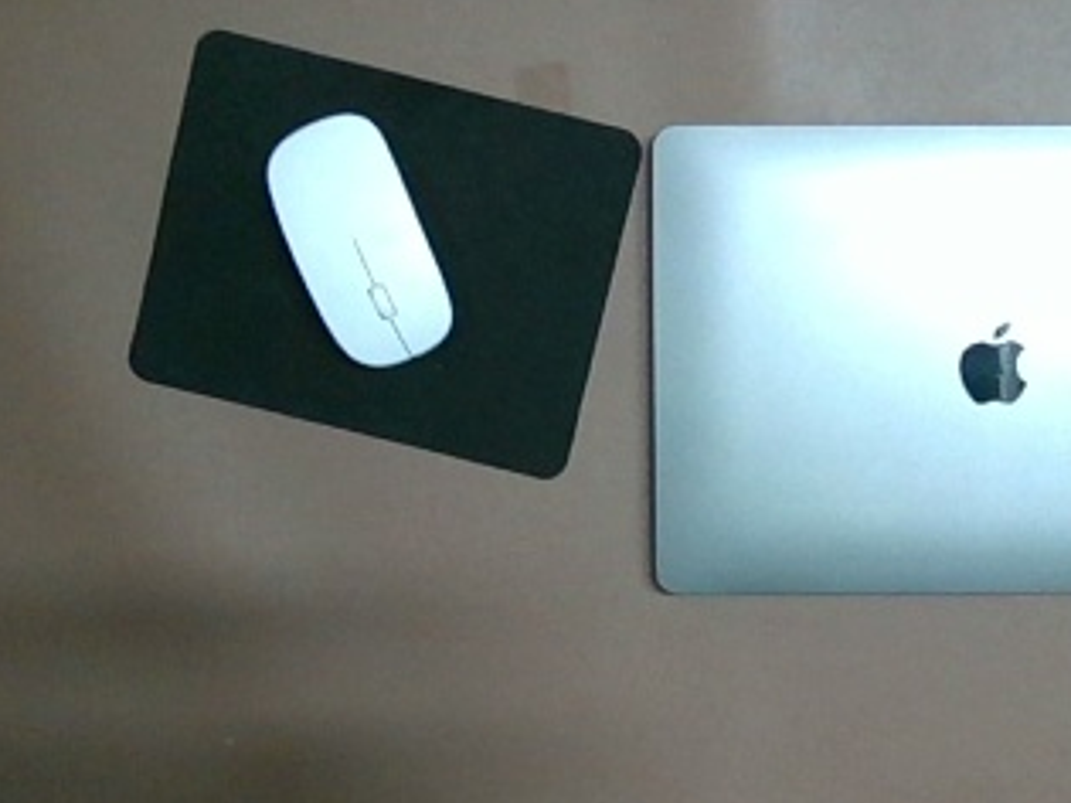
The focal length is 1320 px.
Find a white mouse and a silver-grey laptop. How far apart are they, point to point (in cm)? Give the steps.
White mouse: pixel (351, 229), depth: about 57.7 cm
Silver-grey laptop: pixel (963, 358), depth: about 59.5 cm
Offset in the image plane: about 27.7 cm
Depth offset = 59.5 - 57.7 = 1.8 cm
Straight-line distance = sqrt(offset in the image plane^2 + depth offset^2) = sqrt(27.7^2 + 1.8^2) = 27.8 cm
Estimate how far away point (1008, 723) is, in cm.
61.6
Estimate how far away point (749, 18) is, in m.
0.588
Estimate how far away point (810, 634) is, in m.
0.613
